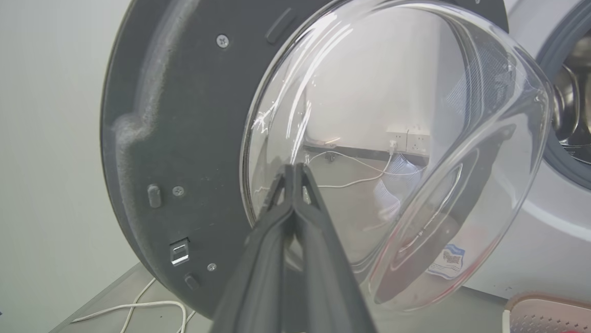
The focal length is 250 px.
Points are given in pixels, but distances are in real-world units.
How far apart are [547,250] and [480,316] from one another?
208 mm

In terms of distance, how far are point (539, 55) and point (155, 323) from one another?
996mm

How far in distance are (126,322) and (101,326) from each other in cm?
7.8

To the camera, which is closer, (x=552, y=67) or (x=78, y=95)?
(x=552, y=67)

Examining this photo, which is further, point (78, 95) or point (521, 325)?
point (78, 95)

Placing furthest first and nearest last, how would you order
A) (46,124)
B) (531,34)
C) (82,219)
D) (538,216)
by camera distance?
(82,219) > (46,124) > (538,216) > (531,34)

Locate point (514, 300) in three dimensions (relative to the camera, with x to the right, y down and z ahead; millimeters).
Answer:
(374, 230, 408)

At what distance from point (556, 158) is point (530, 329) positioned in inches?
11.98

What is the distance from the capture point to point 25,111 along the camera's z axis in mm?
499

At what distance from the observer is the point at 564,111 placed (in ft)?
1.146

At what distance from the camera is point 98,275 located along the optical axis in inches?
29.75

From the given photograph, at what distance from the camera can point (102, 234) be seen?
728mm

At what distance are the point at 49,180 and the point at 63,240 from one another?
0.557ft

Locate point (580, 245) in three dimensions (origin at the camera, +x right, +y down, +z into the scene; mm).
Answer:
(487, 137, 391)

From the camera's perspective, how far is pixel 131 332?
2.230 feet

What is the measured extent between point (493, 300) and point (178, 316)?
0.780 metres

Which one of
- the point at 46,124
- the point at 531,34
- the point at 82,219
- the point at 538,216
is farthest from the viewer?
the point at 82,219

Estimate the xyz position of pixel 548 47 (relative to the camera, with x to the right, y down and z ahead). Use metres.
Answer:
(0.358, -0.167, 0.317)

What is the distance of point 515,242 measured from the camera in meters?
0.453

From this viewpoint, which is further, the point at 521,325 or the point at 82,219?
the point at 82,219

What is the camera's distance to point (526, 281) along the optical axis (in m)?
0.478

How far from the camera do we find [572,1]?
0.918 ft

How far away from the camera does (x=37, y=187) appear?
0.556 meters
